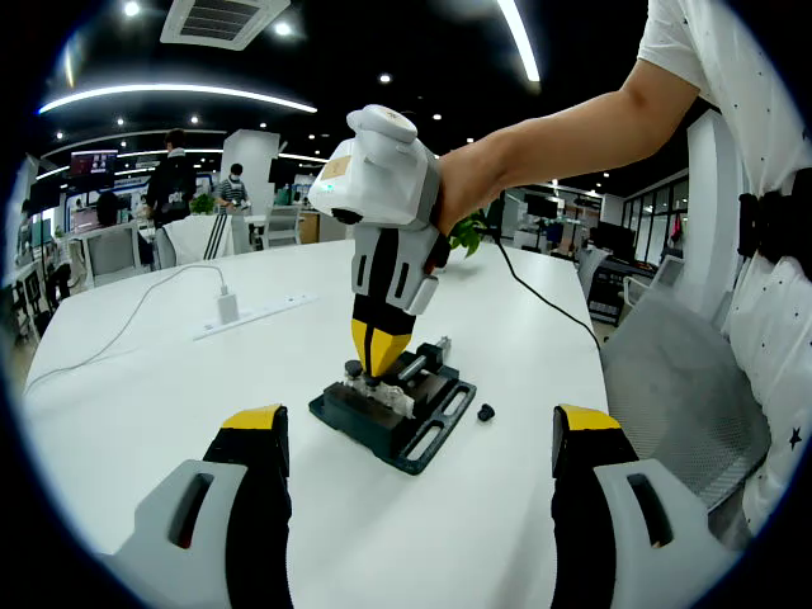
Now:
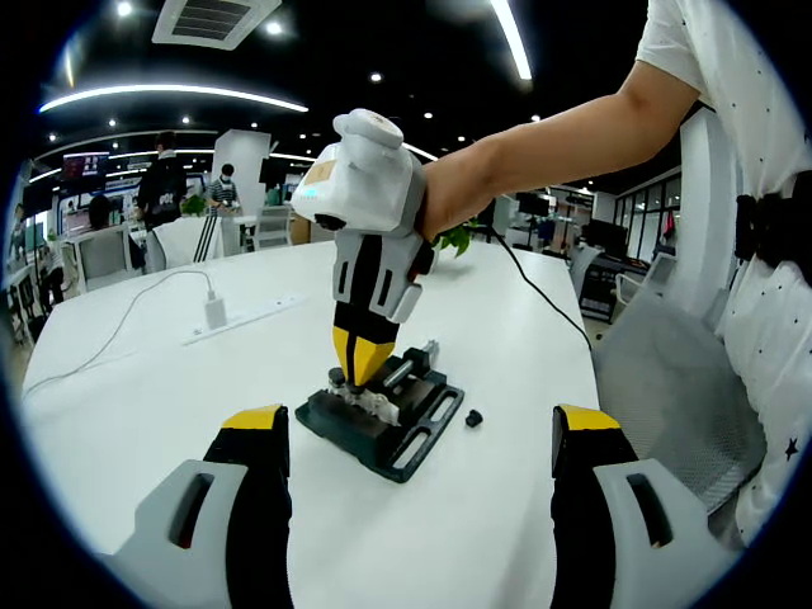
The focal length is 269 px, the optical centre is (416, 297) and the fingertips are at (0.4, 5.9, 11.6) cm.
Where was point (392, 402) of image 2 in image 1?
[407, 394]
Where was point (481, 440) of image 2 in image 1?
[492, 434]
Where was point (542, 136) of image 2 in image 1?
[549, 130]
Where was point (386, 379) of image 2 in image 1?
[400, 373]
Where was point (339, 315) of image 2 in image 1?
[357, 307]
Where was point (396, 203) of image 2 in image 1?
[412, 197]
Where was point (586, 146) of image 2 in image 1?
[591, 141]
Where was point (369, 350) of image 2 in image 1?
[386, 342]
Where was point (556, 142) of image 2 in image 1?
[563, 136]
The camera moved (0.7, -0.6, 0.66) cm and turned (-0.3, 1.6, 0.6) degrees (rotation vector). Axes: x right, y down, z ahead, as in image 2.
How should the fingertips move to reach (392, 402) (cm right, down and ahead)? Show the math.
Match in image 1: (407, 394)
Lens distortion: small
Corrected for the turn = (407, 394) rotated by (0.3, -1.6, -0.6) degrees = (401, 393)
Shift in x = 401 - 392 = 9 px, too small to triangulate
Estimated depth: about 23.7 cm
Right of the camera: about -2.2 cm
Down from the camera: about 9.9 cm
Offset = (right, down, depth) - fingertips = (-2.2, 9.9, 23.7) - (0.4, 5.9, 11.6) = (-2.6, 4.0, 12.1) cm
Between the fingers? no
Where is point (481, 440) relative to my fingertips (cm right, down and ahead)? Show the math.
Match in image 1: (492, 434)
Lens distortion: large, but it has little effect on this depth
Corrected for the turn = (492, 434) rotated by (0.3, -1.6, -0.6) degrees = (485, 430)
Shift in y = 430 - 440 = -10 px
Pixels from centre = 430 - 297 = 133 px
Depth = (focal length * move down - pixels from centre * move ahead) / shift = (269 * (-0.6) - 133 * 0.66) / (-10) = (-161.4 - 87.78) / (-10) = -249.18 / (-10) = 24.9 cm
Right of the camera: about 6.9 cm
Down from the camera: about 15.1 cm
Offset = (right, down, depth) - fingertips = (6.9, 15.1, 24.9) - (0.4, 5.9, 11.6) = (6.5, 9.2, 13.3) cm
Between the fingers? no
